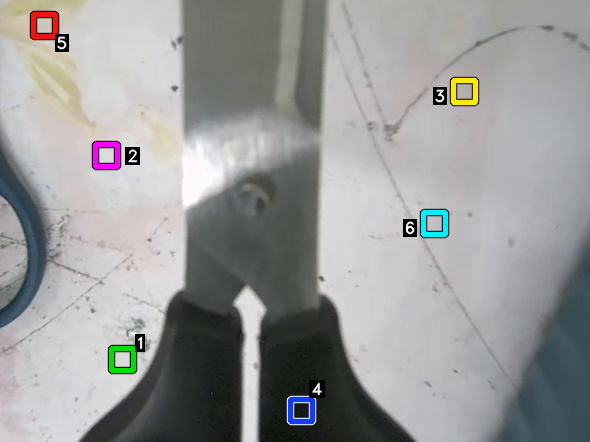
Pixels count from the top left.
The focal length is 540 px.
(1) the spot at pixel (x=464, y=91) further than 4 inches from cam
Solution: yes
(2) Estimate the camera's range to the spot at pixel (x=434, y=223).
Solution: From the look of it, the spot at pixel (x=434, y=223) is 7.3 inches from the camera.
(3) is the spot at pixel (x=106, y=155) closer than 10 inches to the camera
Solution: yes
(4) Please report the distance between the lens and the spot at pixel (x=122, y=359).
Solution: From the viewpoint of this photo, the spot at pixel (x=122, y=359) is 8.0 inches away.
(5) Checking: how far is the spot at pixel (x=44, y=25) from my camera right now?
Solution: The range from the camera to the spot at pixel (x=44, y=25) is 6.5 inches.
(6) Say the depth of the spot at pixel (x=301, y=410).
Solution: The distance from the camera to the spot at pixel (x=301, y=410) is 3.2 inches.
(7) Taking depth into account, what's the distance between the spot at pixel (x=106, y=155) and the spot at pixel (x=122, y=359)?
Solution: The distance from the spot at pixel (x=106, y=155) to the spot at pixel (x=122, y=359) is 2.9 inches.
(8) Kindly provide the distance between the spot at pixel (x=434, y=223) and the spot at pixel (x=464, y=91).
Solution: From the spot at pixel (x=434, y=223) to the spot at pixel (x=464, y=91) it is 1.6 inches.
